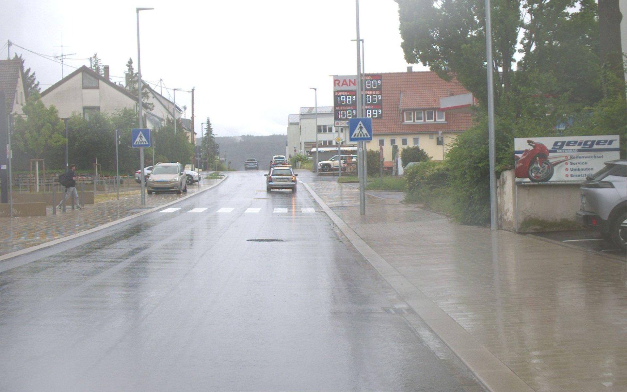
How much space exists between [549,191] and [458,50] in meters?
14.9

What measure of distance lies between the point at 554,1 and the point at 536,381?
31.2 meters

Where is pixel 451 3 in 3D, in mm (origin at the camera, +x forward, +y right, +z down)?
(37197, 4669, -6231)

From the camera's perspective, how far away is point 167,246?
45.8 m

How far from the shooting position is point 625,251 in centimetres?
1846

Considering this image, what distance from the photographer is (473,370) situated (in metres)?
8.76

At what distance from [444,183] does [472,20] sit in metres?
7.67

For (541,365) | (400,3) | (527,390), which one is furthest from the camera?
(400,3)

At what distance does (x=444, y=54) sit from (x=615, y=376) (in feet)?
101

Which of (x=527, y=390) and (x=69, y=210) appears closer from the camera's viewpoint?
(x=527, y=390)

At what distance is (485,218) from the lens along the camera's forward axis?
27348mm

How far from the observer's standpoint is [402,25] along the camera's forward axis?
35.7 m

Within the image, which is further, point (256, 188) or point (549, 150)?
point (256, 188)

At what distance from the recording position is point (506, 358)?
29.8 feet

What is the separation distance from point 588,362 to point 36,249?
13745 millimetres

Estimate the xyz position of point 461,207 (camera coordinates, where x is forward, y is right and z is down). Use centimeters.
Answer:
(3027, 406, 41)

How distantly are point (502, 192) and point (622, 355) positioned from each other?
1622 centimetres

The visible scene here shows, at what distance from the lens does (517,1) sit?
123ft

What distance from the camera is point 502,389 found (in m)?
7.76

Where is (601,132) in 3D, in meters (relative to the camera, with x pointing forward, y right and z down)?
(24.46, 6.33, -1.30)

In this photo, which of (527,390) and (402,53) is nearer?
(527,390)

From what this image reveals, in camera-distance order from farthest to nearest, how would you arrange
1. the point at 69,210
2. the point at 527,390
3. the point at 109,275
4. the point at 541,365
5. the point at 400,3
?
the point at 109,275 > the point at 69,210 > the point at 400,3 > the point at 541,365 > the point at 527,390

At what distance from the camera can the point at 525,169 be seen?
23938mm
